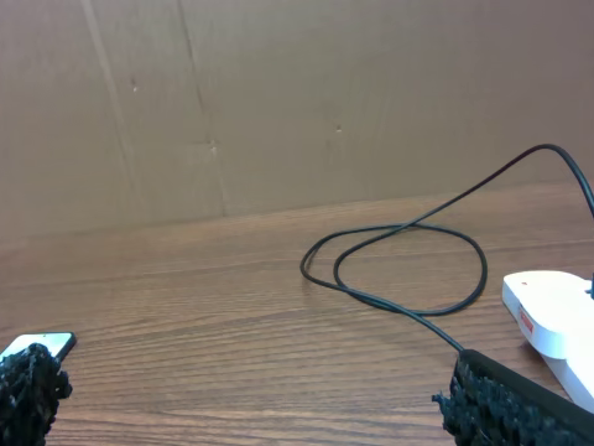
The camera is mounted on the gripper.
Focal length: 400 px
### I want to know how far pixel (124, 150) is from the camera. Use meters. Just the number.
0.610

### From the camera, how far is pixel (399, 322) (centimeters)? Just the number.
37.5

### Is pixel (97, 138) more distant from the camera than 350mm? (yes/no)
Yes

